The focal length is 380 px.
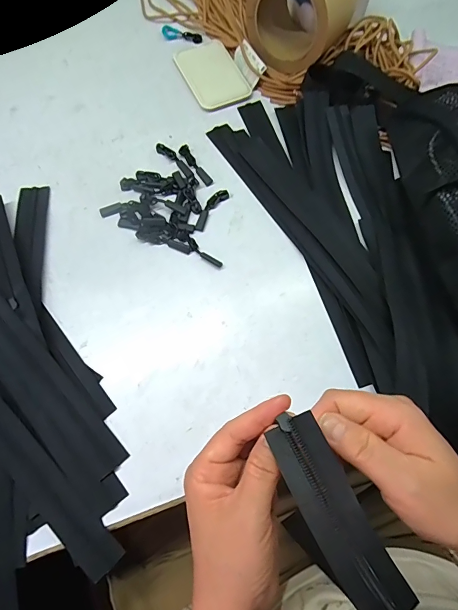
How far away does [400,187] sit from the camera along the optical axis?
0.424m

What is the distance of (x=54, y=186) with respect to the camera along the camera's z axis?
0.414 meters

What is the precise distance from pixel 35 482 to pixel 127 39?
0.526 meters

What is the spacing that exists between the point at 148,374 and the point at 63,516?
130 mm

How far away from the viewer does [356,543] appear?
20.6 centimetres

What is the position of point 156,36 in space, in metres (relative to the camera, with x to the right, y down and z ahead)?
(-0.095, -0.352, 0.496)

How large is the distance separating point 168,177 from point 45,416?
0.884ft

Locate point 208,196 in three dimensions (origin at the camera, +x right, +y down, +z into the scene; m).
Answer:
(-0.022, -0.119, 0.415)

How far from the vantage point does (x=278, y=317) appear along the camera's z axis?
37.3cm

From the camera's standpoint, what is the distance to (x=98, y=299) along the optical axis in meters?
0.375

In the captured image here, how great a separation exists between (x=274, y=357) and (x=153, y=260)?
0.158m

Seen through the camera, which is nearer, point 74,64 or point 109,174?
point 109,174

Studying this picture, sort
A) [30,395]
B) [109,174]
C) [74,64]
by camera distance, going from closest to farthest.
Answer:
[30,395] → [109,174] → [74,64]

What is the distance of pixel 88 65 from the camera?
0.479 metres

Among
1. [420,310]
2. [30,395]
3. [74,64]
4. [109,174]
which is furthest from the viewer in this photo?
[74,64]

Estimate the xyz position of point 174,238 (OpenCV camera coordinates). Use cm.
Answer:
(-5.7, -7.0, 39.4)

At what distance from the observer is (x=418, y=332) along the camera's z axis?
36.1 centimetres

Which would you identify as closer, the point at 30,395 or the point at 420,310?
the point at 30,395

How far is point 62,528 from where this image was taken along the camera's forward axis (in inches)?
11.84

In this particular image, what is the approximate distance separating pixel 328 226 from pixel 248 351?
15.8 centimetres

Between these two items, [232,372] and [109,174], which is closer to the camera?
[232,372]

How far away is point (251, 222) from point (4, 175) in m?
0.275

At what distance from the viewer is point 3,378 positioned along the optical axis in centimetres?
32.3
